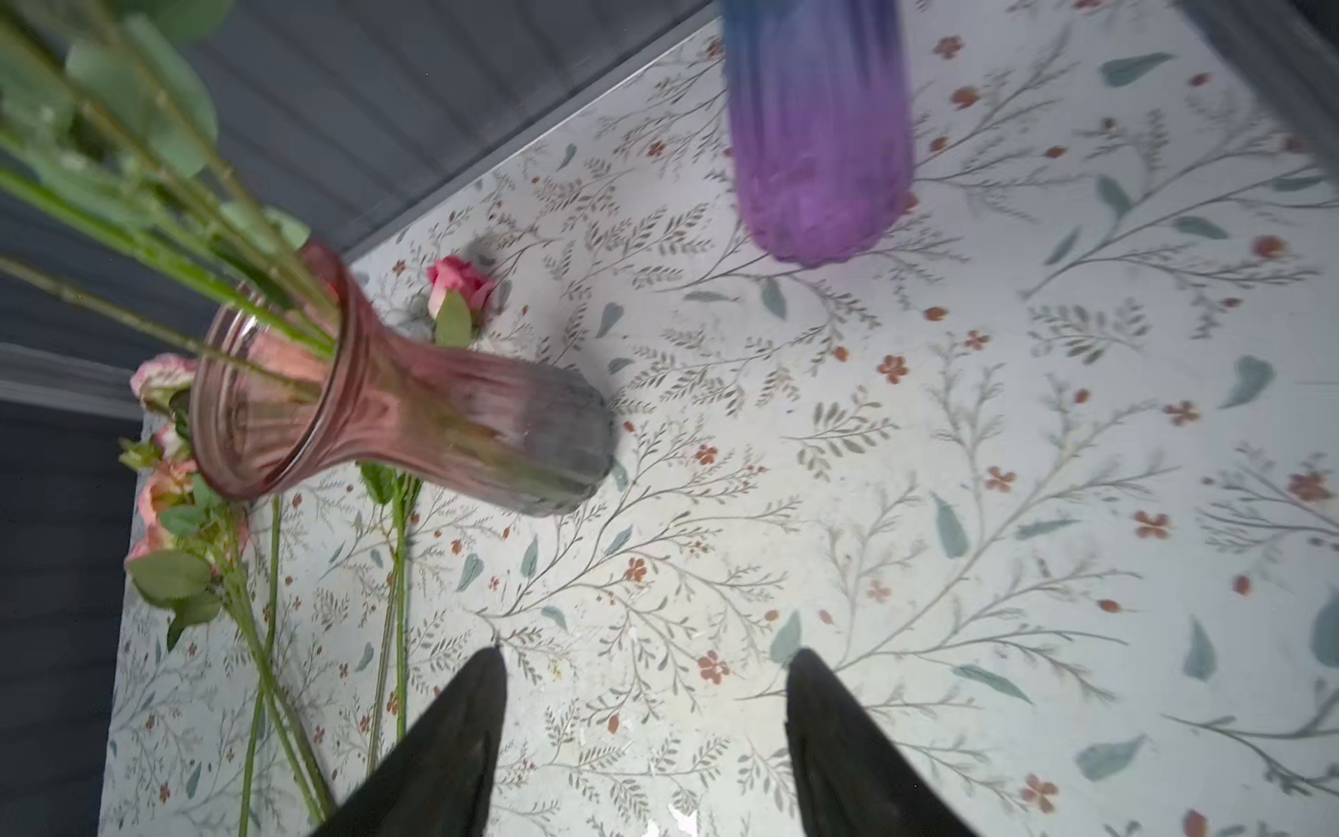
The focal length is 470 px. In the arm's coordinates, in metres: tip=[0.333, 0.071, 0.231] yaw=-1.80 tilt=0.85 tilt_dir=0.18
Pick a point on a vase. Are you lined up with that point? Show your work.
Vase: pixel (499, 428)
Going straight down, the gripper lands at: (786, 595)
Error right in the picture ≈ -0.126 m
Error up in the picture ≈ 0.083 m
Picture right, in the arm's axes = (cos(yaw), sin(yaw)) = (cos(-1.80), sin(-1.80)) = (-0.227, -0.974)
Picture up, in the arm's axes = (-sin(yaw), cos(yaw)) = (0.974, -0.227)
Move = error right × picture right + error up × picture up = -0.126 × (-0.227, -0.974) + 0.083 × (0.974, -0.227) = (0.109, 0.104) m
New position = tip + move = (0.333, 0.071) + (0.109, 0.104) = (0.442, 0.175) m
Distance to move = √(0.109² + 0.104²) = 0.151 m
Lined up (within 0.02 m)? 0.151 ≥ 0.02, so no
